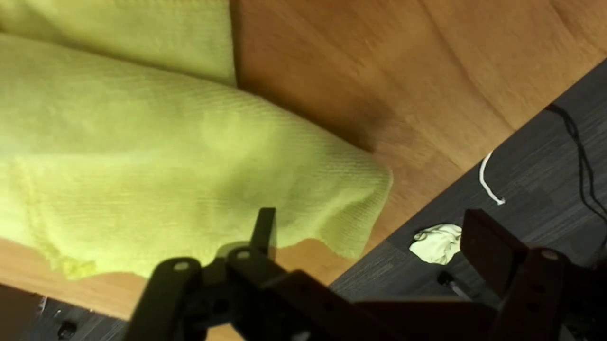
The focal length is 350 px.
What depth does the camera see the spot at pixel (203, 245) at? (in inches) In this image, the depth of the spot at pixel (203, 245) is roughly 6.6 in.
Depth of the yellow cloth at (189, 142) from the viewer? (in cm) From the viewpoint of this photo, the yellow cloth at (189, 142) is 13.5 cm away.
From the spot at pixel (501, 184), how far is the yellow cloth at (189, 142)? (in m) The spot at pixel (501, 184) and the yellow cloth at (189, 142) sit about 1.527 m from each other.
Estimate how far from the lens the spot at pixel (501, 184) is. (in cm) Measured from the camera, the spot at pixel (501, 184) is 140.8 cm away.
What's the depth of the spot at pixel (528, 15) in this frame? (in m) The depth of the spot at pixel (528, 15) is 0.152 m.
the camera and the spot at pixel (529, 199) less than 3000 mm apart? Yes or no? yes
